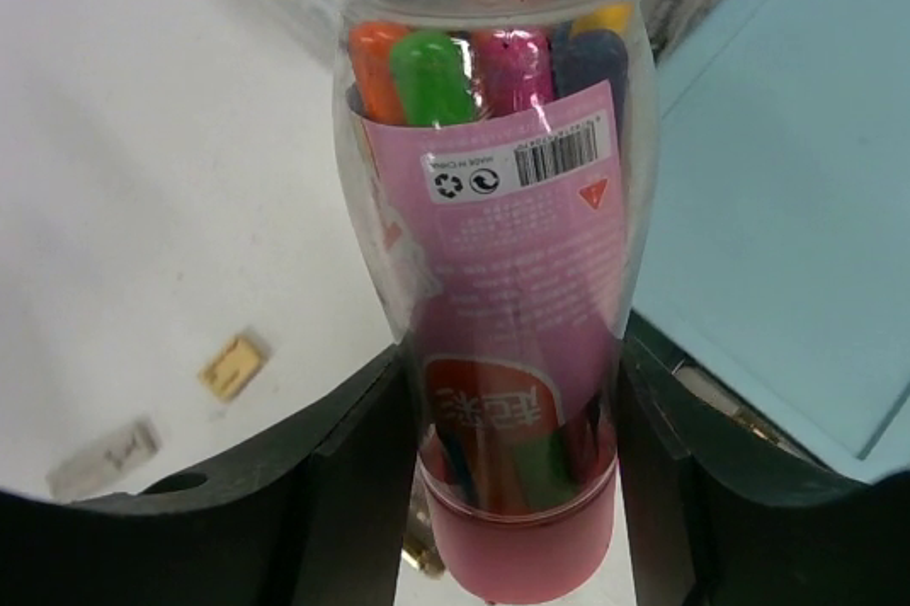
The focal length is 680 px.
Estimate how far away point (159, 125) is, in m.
0.43
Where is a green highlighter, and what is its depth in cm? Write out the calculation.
Pixel: (431, 80)
Edge pixels: (424, 32), (439, 126)
Size in pixels = √((439 - 424)² + (126 - 32)²) = 95 px
Real size ≈ 1.2 cm
Depth = focal length · real size / size in pixels = 680 · 1.2 / 95 = 8.6 cm
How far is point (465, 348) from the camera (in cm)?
10.6
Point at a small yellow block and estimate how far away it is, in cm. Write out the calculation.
Pixel: (235, 366)
Edge pixels: (212, 390), (254, 346)
Size in pixels = √((254 - 212)² + (390 - 346)²) = 61 px
Real size ≈ 3.3 cm
Depth = focal length · real size / size in pixels = 680 · 3.3 / 61 = 36.8 cm
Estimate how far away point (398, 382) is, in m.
0.12
